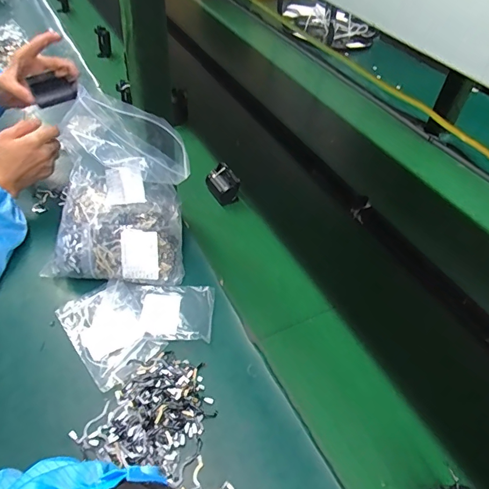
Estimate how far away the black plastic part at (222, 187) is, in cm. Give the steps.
Endpoints: (211, 170), (237, 200)
Actual size ≈ 7.5 cm
Size in pixels = √((237 − 211)² + (200 − 170)²) = 40 px
Focal length ≈ 410 px
Distance from the camera = focal length × actual size ÷ size in pixels = 410 × 7.5 ÷ 40 = 76.9 cm
